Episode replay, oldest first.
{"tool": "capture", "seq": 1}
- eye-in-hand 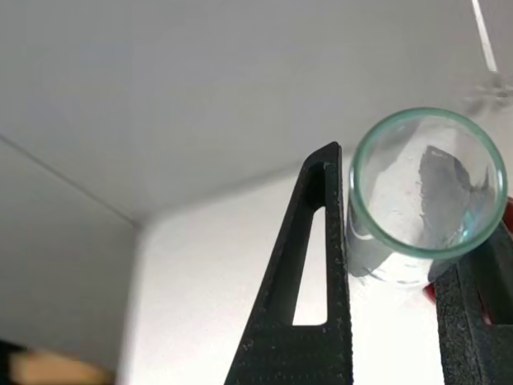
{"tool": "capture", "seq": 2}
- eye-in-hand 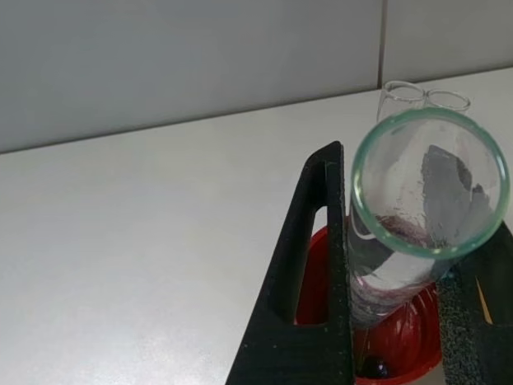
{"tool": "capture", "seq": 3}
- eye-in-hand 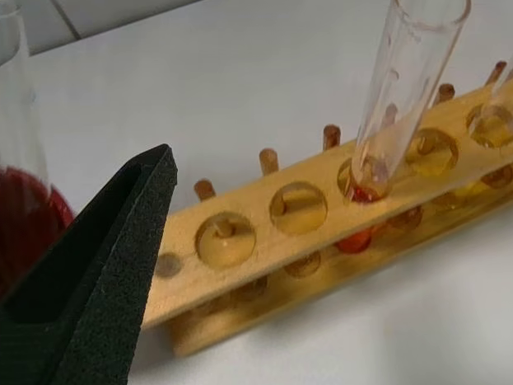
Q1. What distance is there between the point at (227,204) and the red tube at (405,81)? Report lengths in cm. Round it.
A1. 10 cm

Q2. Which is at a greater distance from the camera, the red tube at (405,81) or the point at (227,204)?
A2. the point at (227,204)

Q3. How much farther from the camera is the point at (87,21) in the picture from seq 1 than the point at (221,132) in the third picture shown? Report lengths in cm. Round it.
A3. 7 cm

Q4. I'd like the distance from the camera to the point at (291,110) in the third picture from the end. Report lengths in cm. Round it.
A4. 47 cm

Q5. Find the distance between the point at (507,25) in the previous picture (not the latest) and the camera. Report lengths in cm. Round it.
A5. 35 cm

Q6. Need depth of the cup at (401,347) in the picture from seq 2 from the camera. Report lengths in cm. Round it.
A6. 30 cm

